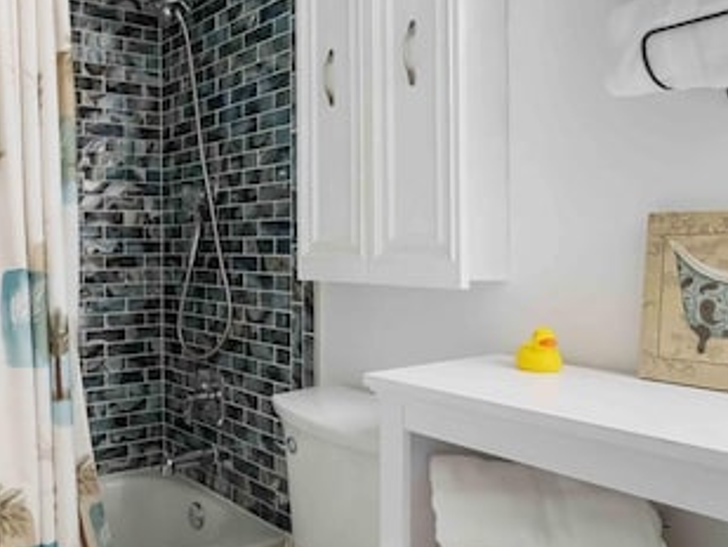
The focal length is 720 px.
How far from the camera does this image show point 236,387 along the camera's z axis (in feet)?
7.32

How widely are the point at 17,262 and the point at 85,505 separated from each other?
1.99 feet

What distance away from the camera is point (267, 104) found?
6.84ft

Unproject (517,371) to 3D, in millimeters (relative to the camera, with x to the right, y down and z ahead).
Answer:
(251, 169, 1330)

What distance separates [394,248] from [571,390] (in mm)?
495

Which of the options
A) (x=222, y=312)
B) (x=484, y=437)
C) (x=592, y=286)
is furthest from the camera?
(x=222, y=312)

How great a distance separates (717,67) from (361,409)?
0.94m

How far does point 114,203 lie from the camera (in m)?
2.44

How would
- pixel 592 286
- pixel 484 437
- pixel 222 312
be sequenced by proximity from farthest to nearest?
pixel 222 312, pixel 592 286, pixel 484 437

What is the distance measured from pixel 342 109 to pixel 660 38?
26.9 inches

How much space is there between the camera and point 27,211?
1.45 m

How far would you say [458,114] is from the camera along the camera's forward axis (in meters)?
1.43

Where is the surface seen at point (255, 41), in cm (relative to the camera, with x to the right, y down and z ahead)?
(-33, -69, 212)

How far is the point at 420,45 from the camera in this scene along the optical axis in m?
1.49

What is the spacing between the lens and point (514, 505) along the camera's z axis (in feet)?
4.06

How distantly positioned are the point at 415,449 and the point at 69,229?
2.87 feet

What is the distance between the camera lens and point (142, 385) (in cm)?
252

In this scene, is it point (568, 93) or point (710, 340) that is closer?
point (710, 340)

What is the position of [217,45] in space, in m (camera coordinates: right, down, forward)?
(-0.48, -0.73, 2.27)

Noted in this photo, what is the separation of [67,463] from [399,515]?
28.7 inches

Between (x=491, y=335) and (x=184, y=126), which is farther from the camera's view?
(x=184, y=126)

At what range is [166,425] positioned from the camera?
2571mm

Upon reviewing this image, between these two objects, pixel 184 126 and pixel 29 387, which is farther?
pixel 184 126
